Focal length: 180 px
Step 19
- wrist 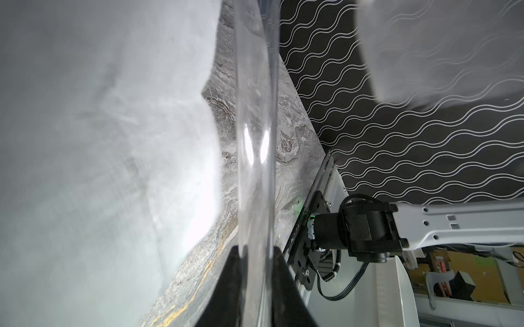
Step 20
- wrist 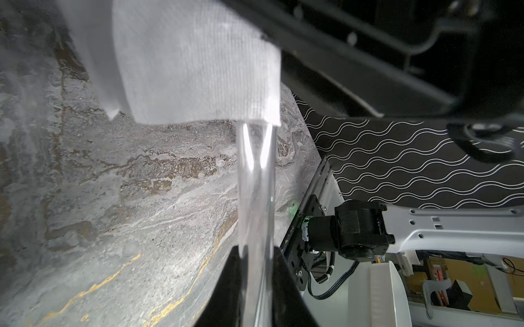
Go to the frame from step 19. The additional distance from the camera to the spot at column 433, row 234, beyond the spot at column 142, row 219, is 8.6 cm.
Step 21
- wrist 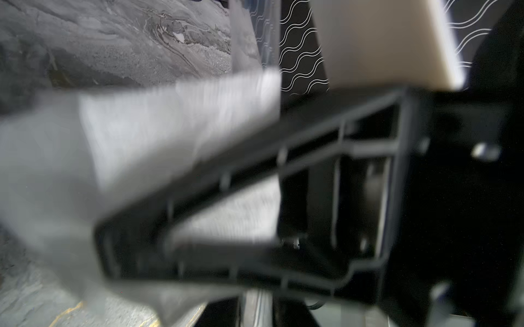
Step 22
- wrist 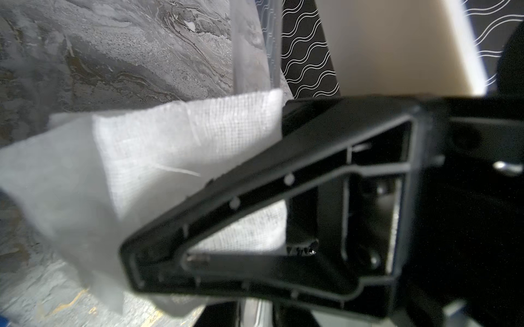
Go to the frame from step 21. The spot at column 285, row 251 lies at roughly 6.2 cm from the camera.
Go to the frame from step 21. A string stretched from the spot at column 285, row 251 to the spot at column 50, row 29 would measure 28.8 cm.
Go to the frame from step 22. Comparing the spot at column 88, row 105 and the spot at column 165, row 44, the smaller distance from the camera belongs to the spot at column 88, row 105.
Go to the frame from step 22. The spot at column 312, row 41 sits 53.2 cm from the camera.
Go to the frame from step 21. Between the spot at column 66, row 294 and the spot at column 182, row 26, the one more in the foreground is the spot at column 66, row 294.
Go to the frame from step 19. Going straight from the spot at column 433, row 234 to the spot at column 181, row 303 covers 33.1 cm.
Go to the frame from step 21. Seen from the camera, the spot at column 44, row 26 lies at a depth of 17.8 cm.
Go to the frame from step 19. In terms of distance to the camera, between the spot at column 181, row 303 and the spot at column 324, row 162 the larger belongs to the spot at column 324, row 162.
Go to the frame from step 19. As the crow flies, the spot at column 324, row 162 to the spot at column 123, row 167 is 49.9 cm.
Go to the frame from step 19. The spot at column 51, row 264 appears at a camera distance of 12.5 cm.
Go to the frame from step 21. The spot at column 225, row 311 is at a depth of 6.1 cm.
